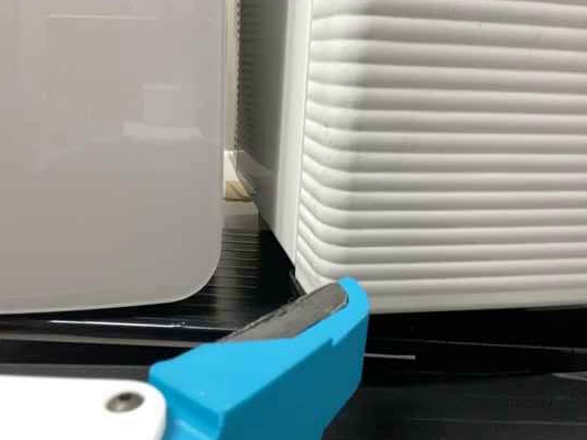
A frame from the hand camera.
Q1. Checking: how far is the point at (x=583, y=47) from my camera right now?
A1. 16.3 cm.

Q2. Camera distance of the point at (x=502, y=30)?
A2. 15.8 cm.

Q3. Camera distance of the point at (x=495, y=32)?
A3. 15.8 cm.

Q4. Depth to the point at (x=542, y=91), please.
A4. 16.7 cm.

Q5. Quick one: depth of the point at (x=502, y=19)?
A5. 15.8 cm.

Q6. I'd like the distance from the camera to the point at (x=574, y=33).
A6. 16.1 cm.

